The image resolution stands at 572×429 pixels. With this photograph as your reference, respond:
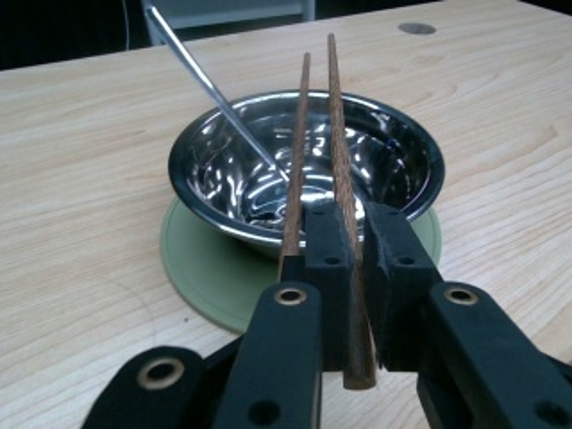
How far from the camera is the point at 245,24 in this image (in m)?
1.82

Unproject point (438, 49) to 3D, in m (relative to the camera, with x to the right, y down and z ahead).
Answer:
(0.180, -0.195, 0.444)

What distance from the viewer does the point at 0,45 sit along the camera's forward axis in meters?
1.57

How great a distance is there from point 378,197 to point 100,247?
15.7cm

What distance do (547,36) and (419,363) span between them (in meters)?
0.57

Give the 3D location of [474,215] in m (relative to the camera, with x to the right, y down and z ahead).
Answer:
(0.118, 0.001, 0.235)

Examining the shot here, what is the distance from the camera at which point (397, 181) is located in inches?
8.26

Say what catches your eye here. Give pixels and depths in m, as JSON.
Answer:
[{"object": "bowl", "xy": [399, 152], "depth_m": 0.216}, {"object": "rod", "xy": [210, 88], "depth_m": 0.230}]

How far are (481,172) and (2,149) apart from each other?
0.34 m

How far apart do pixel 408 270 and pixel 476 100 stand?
33.4 cm

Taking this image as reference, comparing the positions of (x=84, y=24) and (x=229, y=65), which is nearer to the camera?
(x=229, y=65)

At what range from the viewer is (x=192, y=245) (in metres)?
0.22

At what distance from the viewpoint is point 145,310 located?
0.19m

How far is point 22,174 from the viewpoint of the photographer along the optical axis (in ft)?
0.89

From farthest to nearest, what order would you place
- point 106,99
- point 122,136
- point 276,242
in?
1. point 106,99
2. point 122,136
3. point 276,242

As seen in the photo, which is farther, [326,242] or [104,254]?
[104,254]

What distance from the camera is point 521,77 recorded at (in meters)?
0.39

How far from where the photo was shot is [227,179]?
22.1 cm
